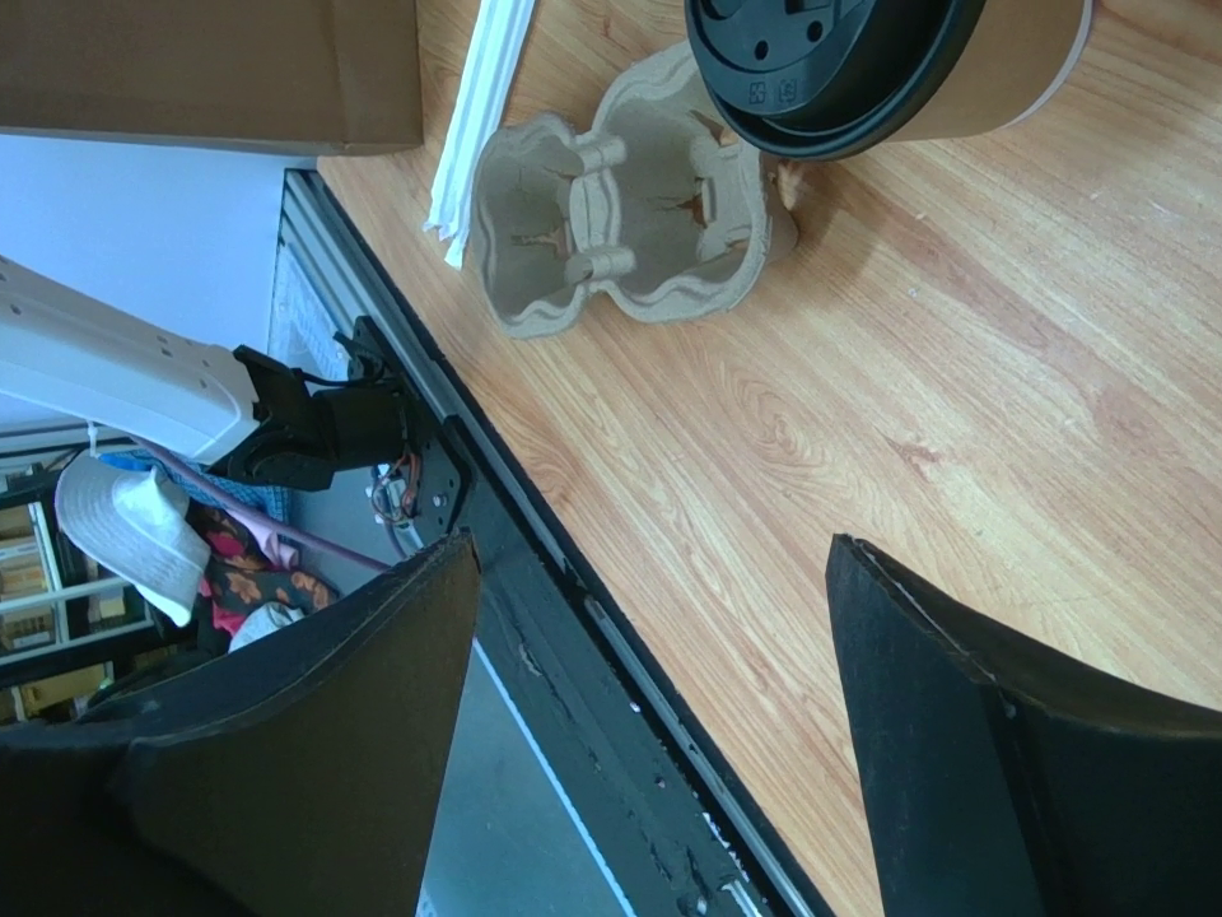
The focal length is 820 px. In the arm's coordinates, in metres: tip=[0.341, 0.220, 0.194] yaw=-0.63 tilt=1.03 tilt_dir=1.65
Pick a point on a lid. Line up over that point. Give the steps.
Lid: at (824, 68)
Going straight down, the gripper lands at: (1060, 439)
Error right in the picture ≈ -0.018 m
Error up in the picture ≈ 0.099 m
Picture right, in the arm's axes = (cos(yaw), sin(yaw)) = (cos(-0.63), sin(-0.63)) = (0.808, -0.589)
Picture up, in the arm's axes = (-sin(yaw), cos(yaw)) = (0.589, 0.808)
Move = error right × picture right + error up × picture up = -0.018 × (0.808, -0.589) + 0.099 × (0.589, 0.808) = (0.044, 0.091) m
Goal = tip + move = (0.341, 0.220) + (0.044, 0.091) = (0.385, 0.311) m
Length of the move = √(0.044² + 0.091²) = 0.101 m
Lined up before moving (within 0.02 m)? 0.101 ≥ 0.02, so no
